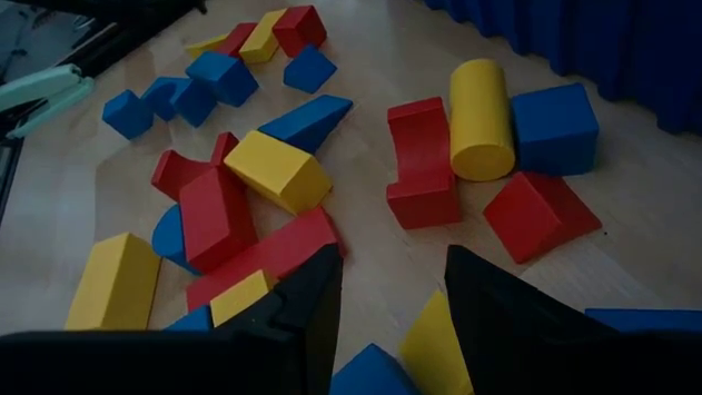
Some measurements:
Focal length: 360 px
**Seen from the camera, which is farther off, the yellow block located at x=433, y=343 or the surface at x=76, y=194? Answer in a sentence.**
As for the yellow block located at x=433, y=343 and the surface at x=76, y=194, the farther away is the surface at x=76, y=194.

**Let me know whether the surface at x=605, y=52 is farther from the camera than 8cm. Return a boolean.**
True

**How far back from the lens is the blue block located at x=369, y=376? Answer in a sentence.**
The blue block located at x=369, y=376 sits 12.5cm from the camera.

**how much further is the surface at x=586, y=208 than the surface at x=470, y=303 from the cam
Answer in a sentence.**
The distance from the camera to the surface at x=586, y=208 exceeds that to the surface at x=470, y=303 by 7.3cm.

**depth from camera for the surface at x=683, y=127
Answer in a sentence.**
The camera sees the surface at x=683, y=127 at a depth of 15.6cm.

